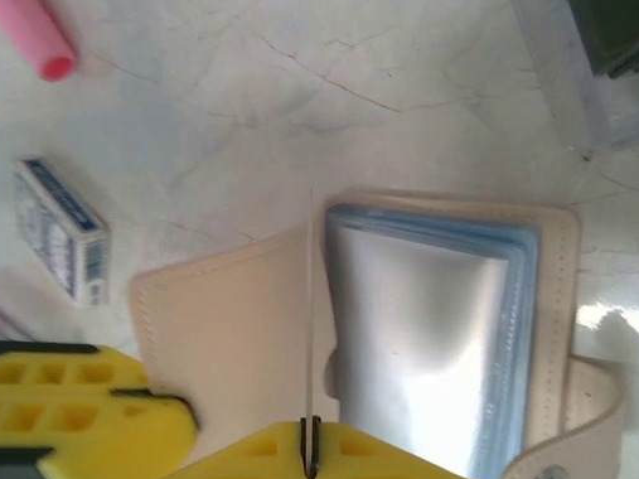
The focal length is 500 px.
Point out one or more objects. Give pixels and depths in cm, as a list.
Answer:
- blue-patterned card pack (63, 230): 29.3 cm
- card holder (555, 288): 13.4 cm
- pink tube (13, 17): 25.1 cm
- open tan wallet (235, 339): 13.3 cm

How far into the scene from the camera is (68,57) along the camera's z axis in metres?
0.256

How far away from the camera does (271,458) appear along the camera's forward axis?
7.3 cm

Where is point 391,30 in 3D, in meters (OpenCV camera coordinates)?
(0.020, -0.060, 0.145)

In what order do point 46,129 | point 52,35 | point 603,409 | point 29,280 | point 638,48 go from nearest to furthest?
point 638,48 < point 603,409 < point 52,35 < point 46,129 < point 29,280

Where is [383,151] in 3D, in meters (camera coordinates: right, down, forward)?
(0.020, -0.027, 0.158)

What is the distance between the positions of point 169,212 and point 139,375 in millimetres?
120

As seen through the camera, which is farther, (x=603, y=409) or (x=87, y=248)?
(x=87, y=248)

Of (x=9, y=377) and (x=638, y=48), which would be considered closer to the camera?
(x=638, y=48)

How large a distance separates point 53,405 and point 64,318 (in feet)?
0.997

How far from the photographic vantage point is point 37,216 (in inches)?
12.41

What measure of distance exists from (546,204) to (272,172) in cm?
10.0

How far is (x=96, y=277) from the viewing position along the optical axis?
1.013 ft

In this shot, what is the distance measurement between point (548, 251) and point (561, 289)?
0.011m

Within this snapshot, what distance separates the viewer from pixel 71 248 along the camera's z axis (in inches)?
11.53

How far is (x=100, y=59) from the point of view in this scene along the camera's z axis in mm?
249

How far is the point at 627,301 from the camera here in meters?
0.124

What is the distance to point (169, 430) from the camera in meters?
0.130
